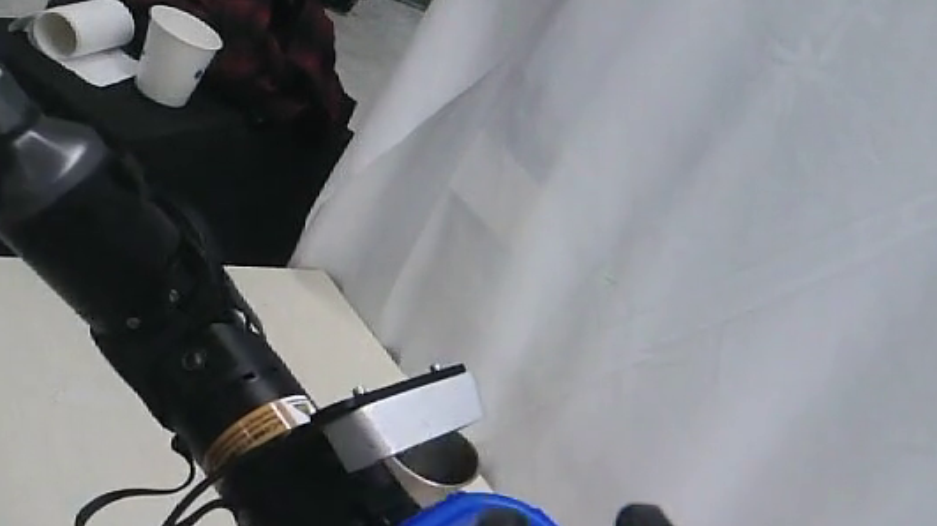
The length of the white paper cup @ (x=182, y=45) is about 101 mm.
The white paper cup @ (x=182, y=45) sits 934 mm from the camera.
